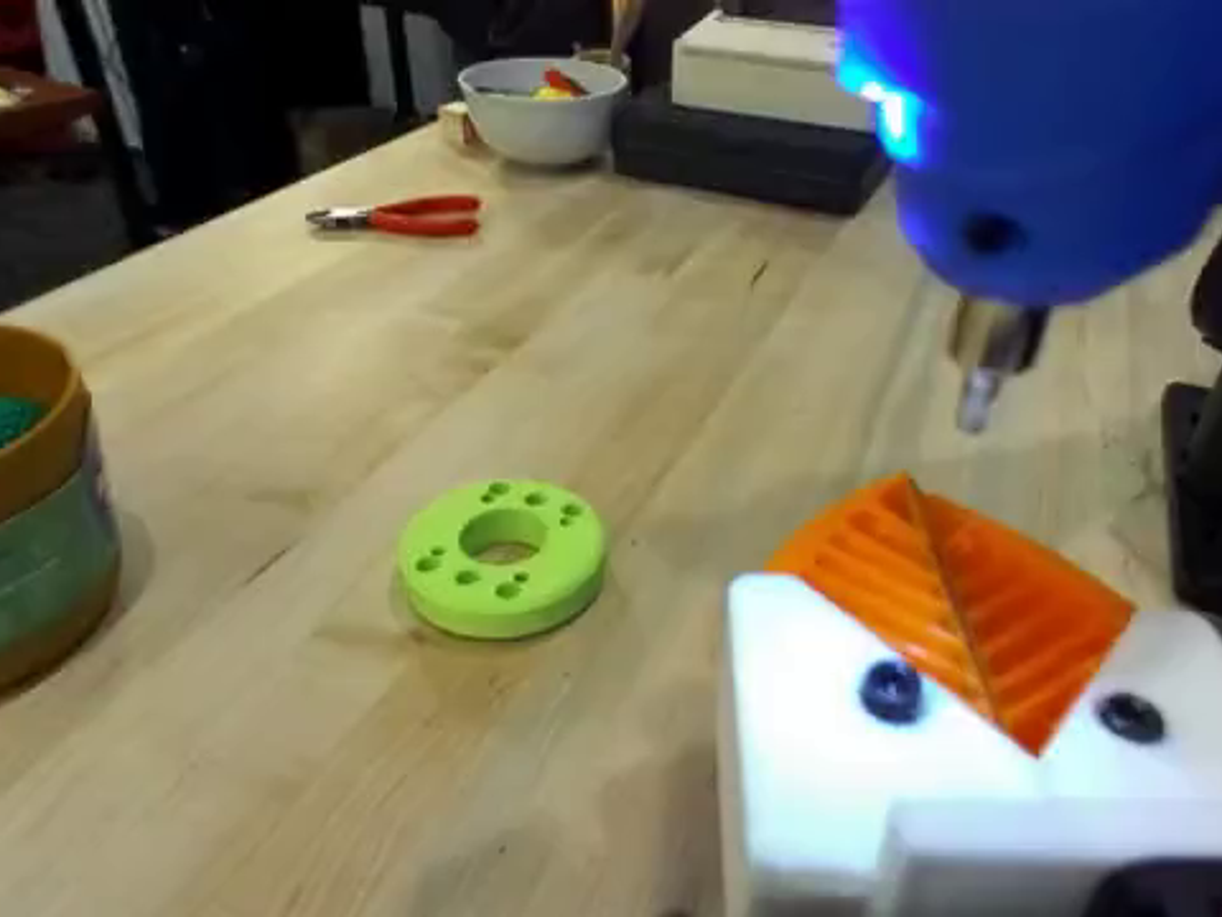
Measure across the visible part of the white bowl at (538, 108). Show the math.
Real size: about 12.5 cm
Edge pixels: (469, 112), (612, 112)
Size in the image = 612 - 469 = 143 px
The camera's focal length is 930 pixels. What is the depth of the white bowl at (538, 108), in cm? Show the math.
Depth = focal length * real size / size in the image = 930 * 12.5 / 143 = 81.3 cm
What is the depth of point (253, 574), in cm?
40.7
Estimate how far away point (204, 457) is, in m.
0.476
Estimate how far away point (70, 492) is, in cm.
33.8
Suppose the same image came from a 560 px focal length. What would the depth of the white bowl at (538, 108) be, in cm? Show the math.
Depth = focal length * real size / size in the image = 560 * 12.5 / 143 = 49.0 cm
